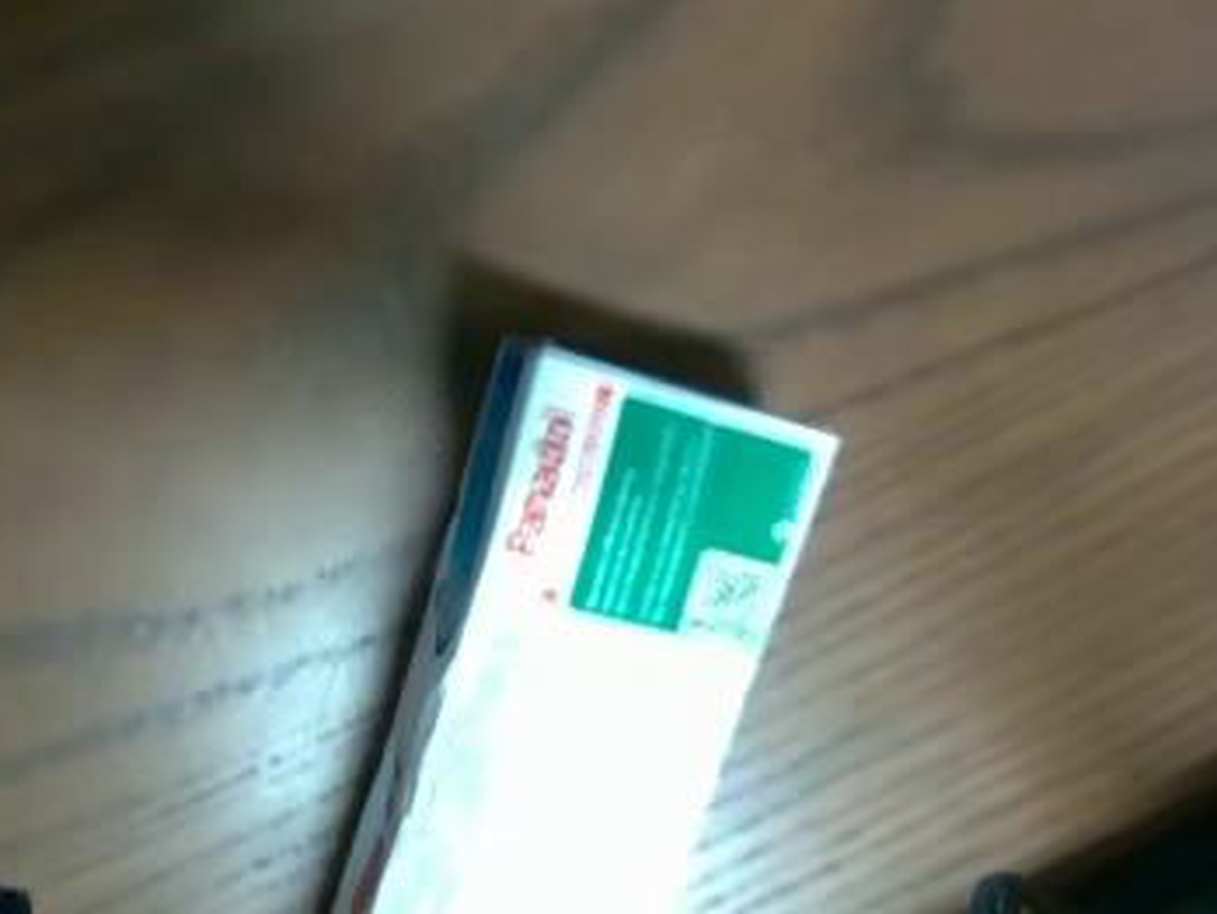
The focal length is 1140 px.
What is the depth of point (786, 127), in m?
0.19
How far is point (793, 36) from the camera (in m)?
0.19
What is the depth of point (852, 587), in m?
0.21
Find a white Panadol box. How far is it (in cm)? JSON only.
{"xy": [639, 500], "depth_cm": 17.0}
